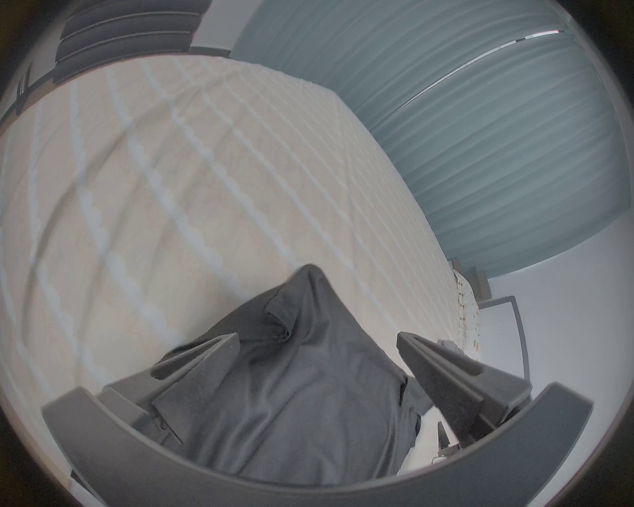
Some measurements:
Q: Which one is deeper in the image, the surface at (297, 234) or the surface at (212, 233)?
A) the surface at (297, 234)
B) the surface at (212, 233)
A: A) the surface at (297, 234)
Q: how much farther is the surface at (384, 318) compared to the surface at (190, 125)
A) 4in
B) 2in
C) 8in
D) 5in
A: D) 5in
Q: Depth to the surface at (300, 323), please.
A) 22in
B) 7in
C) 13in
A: B) 7in
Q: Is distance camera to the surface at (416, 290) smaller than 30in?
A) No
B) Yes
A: B) Yes
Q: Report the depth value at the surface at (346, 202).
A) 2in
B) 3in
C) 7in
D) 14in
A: D) 14in
